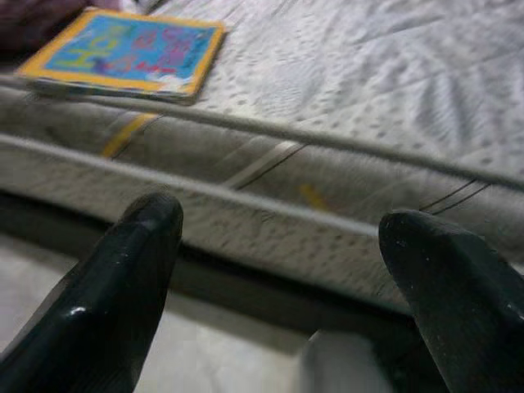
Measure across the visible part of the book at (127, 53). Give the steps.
True size ≈ 19.4 cm
Opposite edges: (45, 45), (212, 62)
Size in the image = √((212 - 45)² + (62 - 45)²) = 168 px
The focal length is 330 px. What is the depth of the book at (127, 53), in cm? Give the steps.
Depth = focal length × true size / size in the image = 330 × 19.4 / 168 = 38.1 cm
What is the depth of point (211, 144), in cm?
31.9
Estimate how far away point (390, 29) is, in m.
0.417
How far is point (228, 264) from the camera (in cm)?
46.0
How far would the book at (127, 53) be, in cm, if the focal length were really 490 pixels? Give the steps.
Depth = focal length × true size / size in the image = 490 × 19.4 / 168 = 56.6 cm
